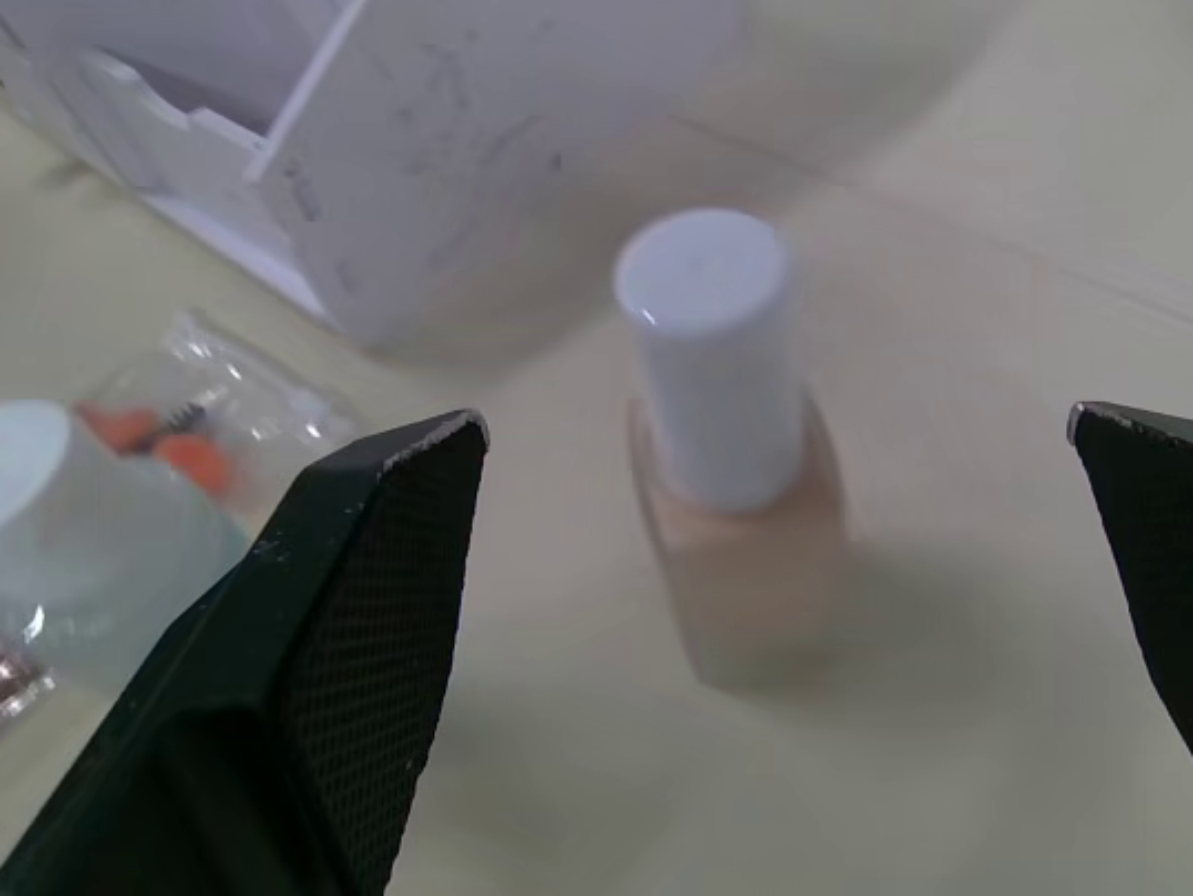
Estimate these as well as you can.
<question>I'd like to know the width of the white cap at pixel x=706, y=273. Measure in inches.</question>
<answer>0.8</answer>
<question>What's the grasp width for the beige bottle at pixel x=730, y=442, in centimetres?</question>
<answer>3.2</answer>
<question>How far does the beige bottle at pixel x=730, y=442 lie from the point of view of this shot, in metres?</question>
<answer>0.127</answer>
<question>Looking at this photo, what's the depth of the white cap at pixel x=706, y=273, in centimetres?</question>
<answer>11.5</answer>
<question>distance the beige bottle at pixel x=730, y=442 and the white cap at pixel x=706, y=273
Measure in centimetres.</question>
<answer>2.7</answer>
